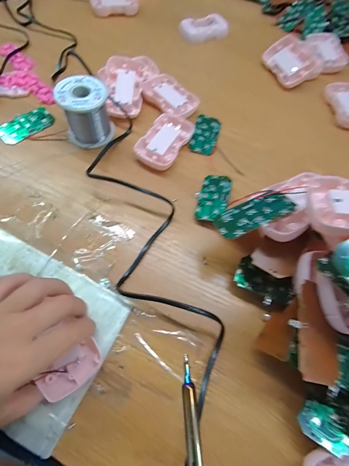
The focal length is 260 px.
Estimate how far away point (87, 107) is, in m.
0.309
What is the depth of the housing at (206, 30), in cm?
48.2
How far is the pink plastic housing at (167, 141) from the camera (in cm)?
35.9
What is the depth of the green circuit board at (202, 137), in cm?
37.7
